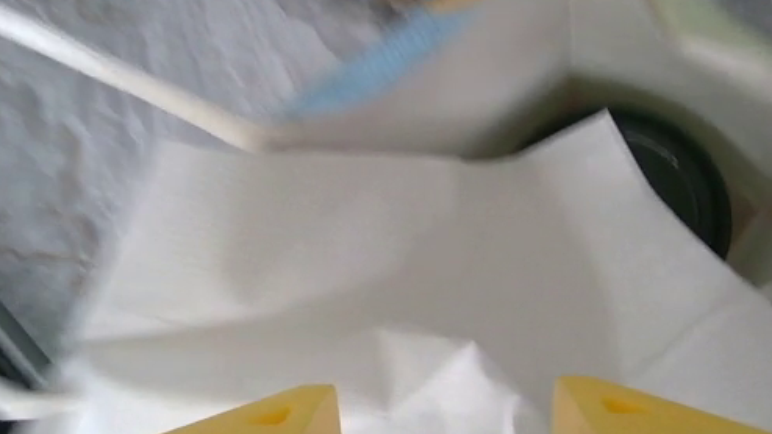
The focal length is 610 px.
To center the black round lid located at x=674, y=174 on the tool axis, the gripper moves 0.086 m to the right and 0.022 m down.
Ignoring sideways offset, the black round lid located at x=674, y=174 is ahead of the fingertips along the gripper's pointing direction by 0.132 m.
